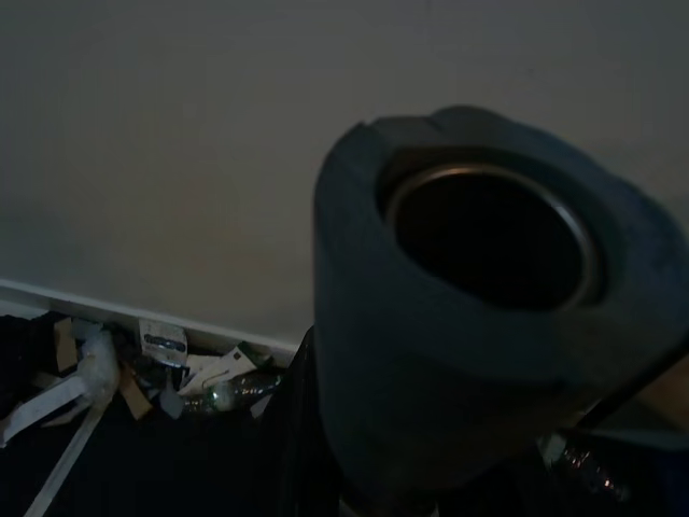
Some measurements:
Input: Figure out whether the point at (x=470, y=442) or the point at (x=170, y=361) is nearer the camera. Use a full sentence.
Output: Of the point at (x=170, y=361) and the point at (x=470, y=442), nearest the camera position is the point at (x=470, y=442).
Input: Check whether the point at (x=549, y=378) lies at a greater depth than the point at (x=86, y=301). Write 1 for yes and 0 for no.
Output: 0
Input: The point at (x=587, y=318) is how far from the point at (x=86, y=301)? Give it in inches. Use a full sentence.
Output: From the point at (x=86, y=301) to the point at (x=587, y=318) it is 26.5 inches.
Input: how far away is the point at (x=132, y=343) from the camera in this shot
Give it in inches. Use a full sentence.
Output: The point at (x=132, y=343) has a depth from the camera of 24.3 inches.
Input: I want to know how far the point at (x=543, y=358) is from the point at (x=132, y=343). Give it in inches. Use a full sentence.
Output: The segment joining the point at (x=543, y=358) and the point at (x=132, y=343) has a length of 26.2 inches.
